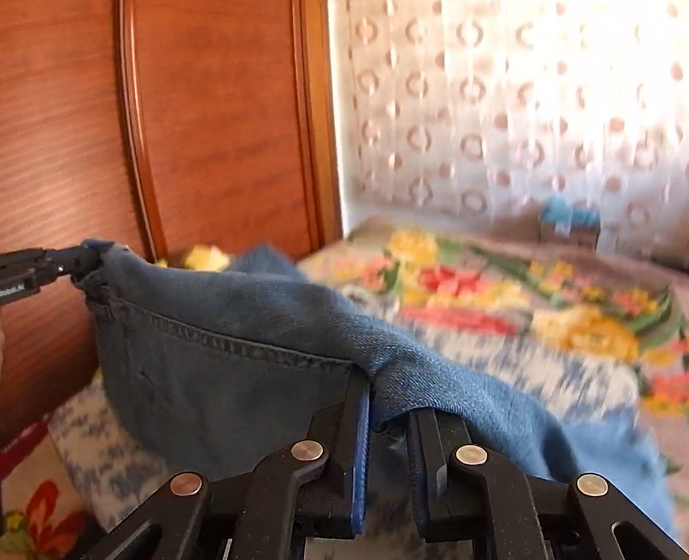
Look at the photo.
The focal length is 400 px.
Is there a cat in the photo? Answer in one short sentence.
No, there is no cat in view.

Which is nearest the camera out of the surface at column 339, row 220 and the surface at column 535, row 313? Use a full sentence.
The surface at column 535, row 313 is closer to the camera.

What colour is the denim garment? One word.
Blue

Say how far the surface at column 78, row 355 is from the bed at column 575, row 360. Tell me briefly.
Around 111.4 cm.

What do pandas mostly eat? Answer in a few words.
Mostly bamboo

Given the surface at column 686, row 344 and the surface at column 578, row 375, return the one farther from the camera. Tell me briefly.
The surface at column 686, row 344 is the farther one.

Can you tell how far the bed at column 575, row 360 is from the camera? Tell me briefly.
Roughly 44.7 cm.

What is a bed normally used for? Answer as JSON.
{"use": "sleeping"}

